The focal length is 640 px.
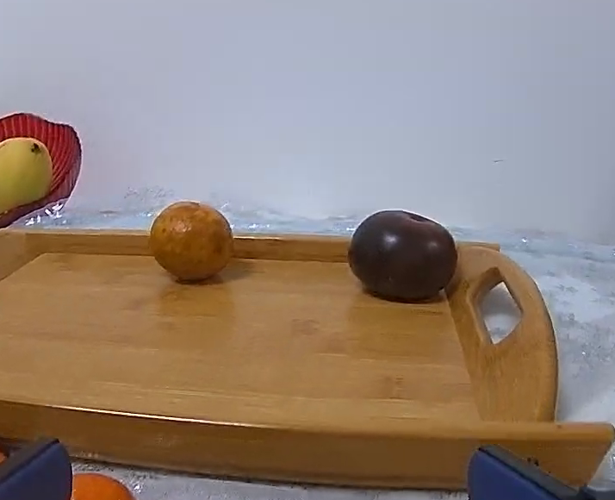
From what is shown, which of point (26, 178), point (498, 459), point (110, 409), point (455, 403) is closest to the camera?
point (498, 459)

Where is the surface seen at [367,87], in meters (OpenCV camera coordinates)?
(0.073, -0.196, 0.757)

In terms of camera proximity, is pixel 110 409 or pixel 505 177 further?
pixel 505 177

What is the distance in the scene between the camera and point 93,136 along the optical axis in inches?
32.01

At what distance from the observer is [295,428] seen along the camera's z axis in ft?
0.69

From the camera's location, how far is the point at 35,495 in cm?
10.4

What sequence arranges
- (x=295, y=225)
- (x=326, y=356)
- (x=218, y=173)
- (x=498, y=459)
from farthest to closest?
(x=218, y=173), (x=295, y=225), (x=326, y=356), (x=498, y=459)

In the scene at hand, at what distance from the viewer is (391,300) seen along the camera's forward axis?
0.38 metres

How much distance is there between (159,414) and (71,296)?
191 millimetres

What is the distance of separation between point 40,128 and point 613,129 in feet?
2.27

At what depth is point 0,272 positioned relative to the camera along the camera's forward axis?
0.41 meters

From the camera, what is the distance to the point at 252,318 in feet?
1.14

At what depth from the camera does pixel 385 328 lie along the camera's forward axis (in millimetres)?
338

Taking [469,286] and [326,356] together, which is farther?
[469,286]

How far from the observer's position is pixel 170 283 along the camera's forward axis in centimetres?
40.2

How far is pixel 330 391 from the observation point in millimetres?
270

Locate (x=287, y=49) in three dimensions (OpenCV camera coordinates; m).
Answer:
(-0.023, -0.245, 0.758)

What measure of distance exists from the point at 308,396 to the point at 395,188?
0.54 m

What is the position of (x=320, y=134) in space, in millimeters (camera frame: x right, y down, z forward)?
(17, -141, 778)

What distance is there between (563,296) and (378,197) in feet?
1.27

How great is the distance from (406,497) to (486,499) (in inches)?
3.88

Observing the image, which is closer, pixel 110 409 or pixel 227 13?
pixel 110 409

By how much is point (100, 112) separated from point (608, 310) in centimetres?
66.4
